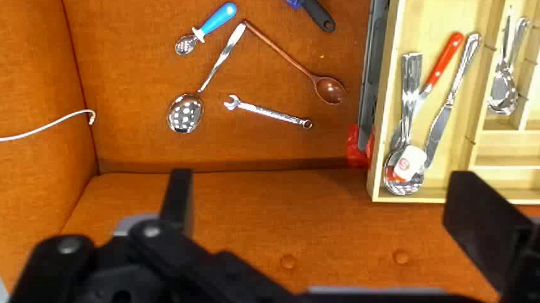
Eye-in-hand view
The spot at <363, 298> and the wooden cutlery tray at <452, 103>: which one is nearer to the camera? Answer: spot at <363, 298>
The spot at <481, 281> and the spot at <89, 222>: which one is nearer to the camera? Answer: spot at <481, 281>
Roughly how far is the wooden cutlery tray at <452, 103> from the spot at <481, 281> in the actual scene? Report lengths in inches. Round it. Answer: 10
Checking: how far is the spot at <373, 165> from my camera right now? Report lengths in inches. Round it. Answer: 29
